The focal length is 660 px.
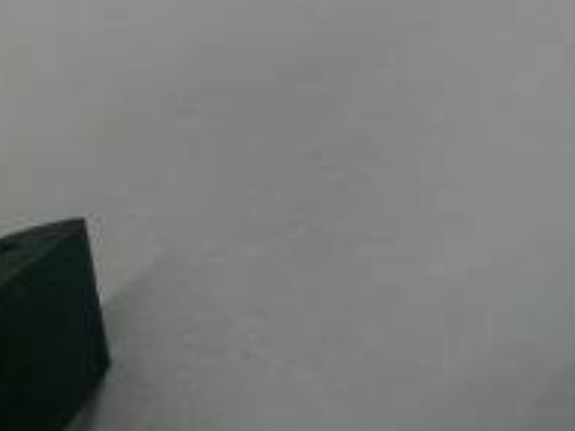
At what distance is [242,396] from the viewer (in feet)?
0.318

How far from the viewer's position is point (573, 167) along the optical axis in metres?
0.109

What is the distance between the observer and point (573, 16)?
0.407 ft

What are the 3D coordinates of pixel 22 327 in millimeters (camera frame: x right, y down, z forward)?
(-27, 12, 73)

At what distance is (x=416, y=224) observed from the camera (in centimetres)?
10.7

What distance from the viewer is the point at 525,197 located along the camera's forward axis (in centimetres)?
10.7

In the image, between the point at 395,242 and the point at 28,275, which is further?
the point at 395,242

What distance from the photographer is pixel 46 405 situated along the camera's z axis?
75mm

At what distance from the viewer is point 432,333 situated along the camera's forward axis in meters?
0.098

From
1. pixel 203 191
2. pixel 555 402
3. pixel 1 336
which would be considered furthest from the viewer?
pixel 203 191

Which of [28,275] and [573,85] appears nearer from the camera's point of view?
[28,275]

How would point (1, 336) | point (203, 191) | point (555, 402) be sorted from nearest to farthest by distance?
1. point (1, 336)
2. point (555, 402)
3. point (203, 191)

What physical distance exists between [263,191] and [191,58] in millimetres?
32

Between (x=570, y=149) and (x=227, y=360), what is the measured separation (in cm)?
6.9

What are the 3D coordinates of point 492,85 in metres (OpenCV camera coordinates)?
(0.038, -0.024, 0.118)

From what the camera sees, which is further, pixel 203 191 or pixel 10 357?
pixel 203 191

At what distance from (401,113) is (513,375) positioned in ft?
0.166

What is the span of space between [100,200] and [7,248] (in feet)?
0.120

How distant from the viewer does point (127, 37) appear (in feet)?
0.431

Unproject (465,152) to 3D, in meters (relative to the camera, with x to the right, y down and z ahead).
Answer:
(0.031, -0.011, 0.112)

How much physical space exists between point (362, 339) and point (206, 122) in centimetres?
4.9

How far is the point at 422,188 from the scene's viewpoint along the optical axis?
0.110m

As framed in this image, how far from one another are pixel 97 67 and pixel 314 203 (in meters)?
0.050
